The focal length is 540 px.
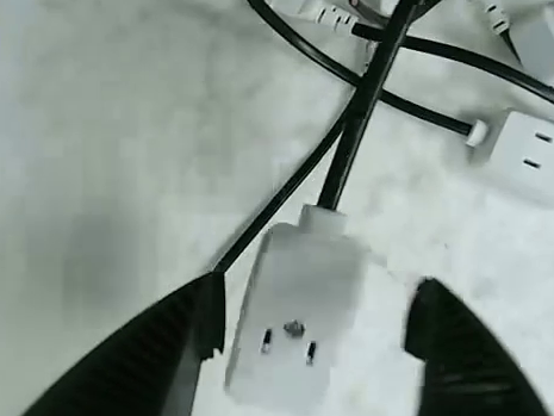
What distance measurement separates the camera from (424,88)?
24.1 centimetres

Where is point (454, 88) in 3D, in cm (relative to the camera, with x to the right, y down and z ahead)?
(7.9, -5.3, 24.1)

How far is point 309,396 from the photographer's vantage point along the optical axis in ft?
0.483

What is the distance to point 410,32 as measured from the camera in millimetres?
240

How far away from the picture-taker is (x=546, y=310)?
24.4cm

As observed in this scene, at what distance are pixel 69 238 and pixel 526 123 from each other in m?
0.198

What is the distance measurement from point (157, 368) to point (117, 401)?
1.1cm

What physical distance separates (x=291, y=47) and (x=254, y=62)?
1.8cm

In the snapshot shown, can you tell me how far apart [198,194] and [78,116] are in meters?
0.062

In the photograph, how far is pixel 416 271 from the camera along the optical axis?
24.0 centimetres

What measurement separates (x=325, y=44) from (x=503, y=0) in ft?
0.264

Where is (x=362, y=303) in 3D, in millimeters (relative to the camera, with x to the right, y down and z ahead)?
(38, 42, 239)

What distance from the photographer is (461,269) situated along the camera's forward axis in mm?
242

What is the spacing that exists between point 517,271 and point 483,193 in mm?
38

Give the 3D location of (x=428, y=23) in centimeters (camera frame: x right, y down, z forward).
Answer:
(6.7, -8.1, 24.1)

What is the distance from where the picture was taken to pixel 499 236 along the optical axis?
0.242 meters

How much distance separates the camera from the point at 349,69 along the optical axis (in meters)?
0.239

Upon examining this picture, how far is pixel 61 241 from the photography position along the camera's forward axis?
0.232m

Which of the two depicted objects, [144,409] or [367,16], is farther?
[367,16]

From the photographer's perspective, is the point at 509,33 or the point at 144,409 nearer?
the point at 144,409
